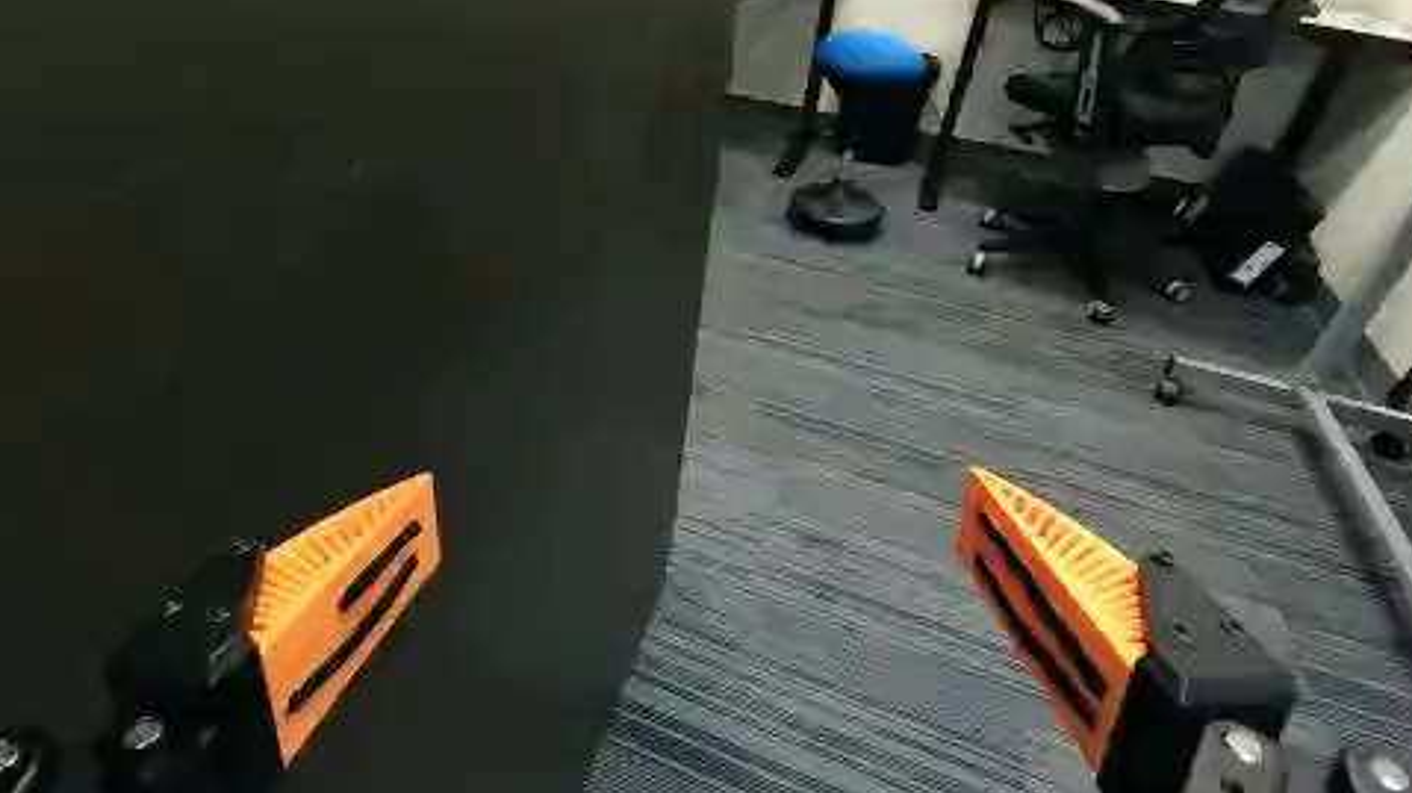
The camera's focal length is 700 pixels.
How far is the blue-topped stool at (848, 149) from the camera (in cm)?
207.3
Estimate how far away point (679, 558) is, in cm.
123.5
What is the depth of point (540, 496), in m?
0.484
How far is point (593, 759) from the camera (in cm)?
93.6
